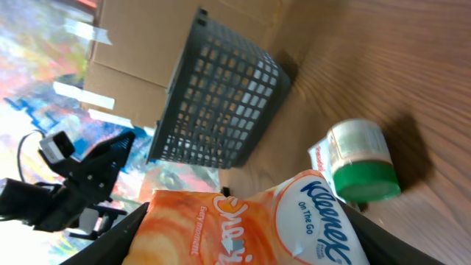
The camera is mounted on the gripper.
Give the horizontal offset in the image from the fingertips to the packet at (x=285, y=227). Use centimeters.
Best guess: 1.6cm right.

